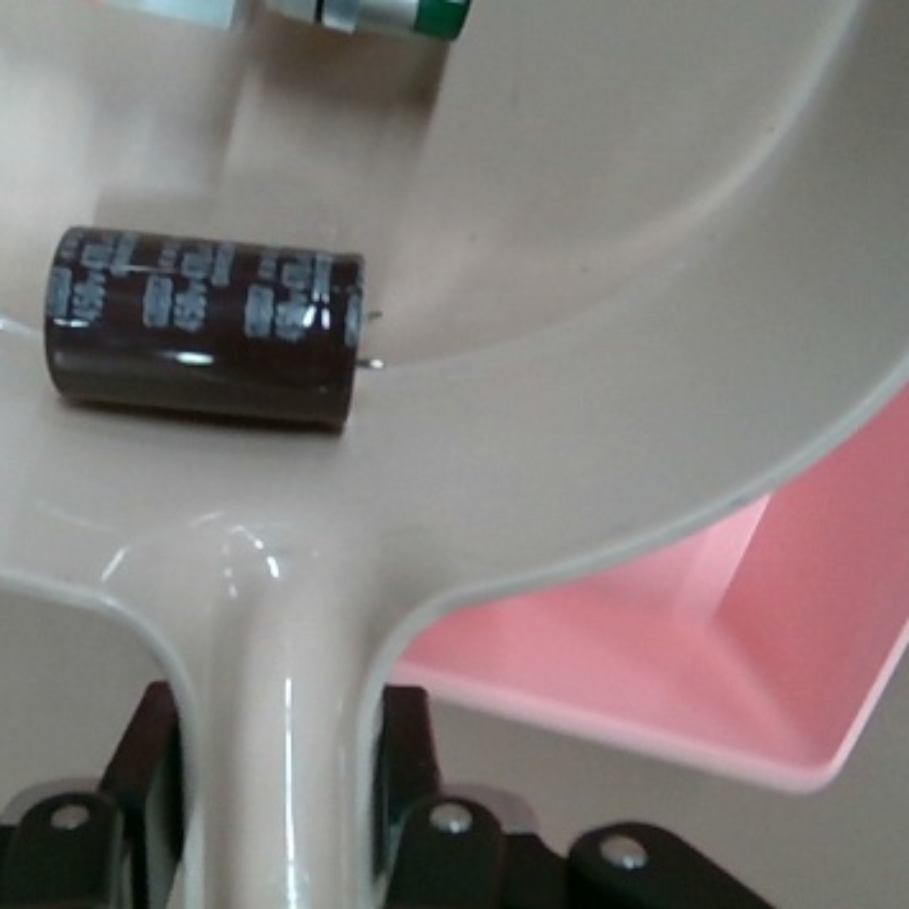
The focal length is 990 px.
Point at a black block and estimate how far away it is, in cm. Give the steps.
Pixel: (202, 325)
Edge pixels: (45, 312), (357, 344)
Span in pixels = sqrt((357 - 45)**2 + (344 - 312)**2) = 314 px
True span ~ 5.2 cm
Distance = focal length * true span / span in pixels = 990 * 5.2 / 314 = 16.4 cm
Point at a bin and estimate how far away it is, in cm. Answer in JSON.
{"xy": [848, 598], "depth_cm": 37.9}
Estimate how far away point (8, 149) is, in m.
0.176
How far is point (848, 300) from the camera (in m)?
0.151
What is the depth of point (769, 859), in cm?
49.5
